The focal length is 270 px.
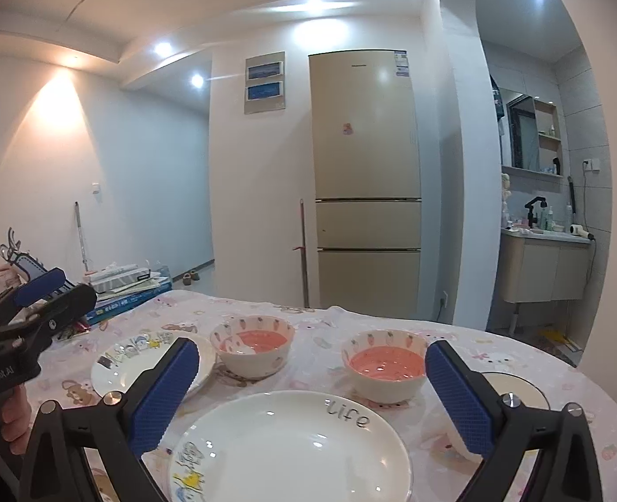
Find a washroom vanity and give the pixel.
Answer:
[544, 268]

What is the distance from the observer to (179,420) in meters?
0.24

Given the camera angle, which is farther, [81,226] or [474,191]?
[81,226]

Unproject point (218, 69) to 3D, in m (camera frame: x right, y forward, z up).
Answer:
(-0.742, 1.793, 1.509)

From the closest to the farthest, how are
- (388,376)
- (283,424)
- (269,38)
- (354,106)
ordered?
1. (283,424)
2. (388,376)
3. (354,106)
4. (269,38)

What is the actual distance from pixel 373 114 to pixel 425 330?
1094 millimetres

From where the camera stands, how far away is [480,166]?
1.17 m

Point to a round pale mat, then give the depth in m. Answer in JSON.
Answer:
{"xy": [516, 387], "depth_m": 0.201}

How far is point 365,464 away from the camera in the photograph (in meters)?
0.19

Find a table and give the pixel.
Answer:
[293, 321]

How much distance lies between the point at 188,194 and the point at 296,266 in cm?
233.9

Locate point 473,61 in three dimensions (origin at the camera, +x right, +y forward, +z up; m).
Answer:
(0.928, 1.039, 1.093)

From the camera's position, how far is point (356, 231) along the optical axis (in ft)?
4.32

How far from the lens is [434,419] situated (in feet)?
0.81

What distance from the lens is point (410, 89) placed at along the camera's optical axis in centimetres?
111.5

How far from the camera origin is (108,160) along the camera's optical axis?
2110mm

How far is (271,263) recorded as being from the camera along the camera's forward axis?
196.9 centimetres

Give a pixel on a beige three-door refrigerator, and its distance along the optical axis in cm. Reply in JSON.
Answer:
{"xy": [366, 180], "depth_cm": 125.7}

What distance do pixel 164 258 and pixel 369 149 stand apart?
2.81 meters

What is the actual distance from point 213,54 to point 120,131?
1335 mm

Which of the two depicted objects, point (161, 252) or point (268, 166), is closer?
point (268, 166)
